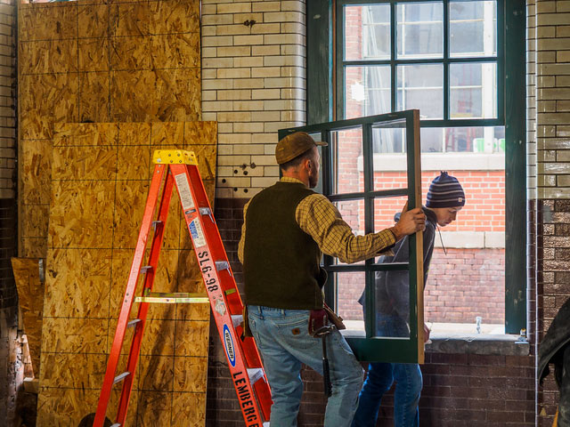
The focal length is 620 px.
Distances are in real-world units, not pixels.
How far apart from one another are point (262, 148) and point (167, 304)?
1.34m

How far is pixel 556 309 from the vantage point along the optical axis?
167 inches

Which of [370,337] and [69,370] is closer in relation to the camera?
[370,337]

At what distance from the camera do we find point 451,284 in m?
5.30

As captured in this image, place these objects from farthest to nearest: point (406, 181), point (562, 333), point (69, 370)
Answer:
point (69, 370)
point (406, 181)
point (562, 333)

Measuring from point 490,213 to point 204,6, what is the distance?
2751 millimetres

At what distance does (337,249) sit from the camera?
308 centimetres

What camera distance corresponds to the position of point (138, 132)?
181 inches

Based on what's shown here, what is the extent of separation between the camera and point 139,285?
14.2 ft

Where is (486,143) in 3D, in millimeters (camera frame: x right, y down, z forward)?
(1594, -552, 4902)

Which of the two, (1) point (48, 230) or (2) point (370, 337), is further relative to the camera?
(1) point (48, 230)

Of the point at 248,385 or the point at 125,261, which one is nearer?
the point at 248,385

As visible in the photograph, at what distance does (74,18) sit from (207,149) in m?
1.59

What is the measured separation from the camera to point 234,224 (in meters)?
4.66

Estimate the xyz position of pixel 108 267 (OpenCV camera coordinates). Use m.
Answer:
(-1.29, 0.39, 4.54)

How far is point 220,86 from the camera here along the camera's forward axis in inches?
185

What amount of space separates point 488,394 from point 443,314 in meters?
0.90

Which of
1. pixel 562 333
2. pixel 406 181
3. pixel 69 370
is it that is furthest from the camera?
pixel 69 370

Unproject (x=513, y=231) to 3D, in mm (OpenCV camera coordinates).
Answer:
(1658, 133, 4504)

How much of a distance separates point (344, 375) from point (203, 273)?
3.68 ft

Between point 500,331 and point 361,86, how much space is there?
2.14 m

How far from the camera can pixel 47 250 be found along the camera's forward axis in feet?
15.3

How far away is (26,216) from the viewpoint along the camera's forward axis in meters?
4.96
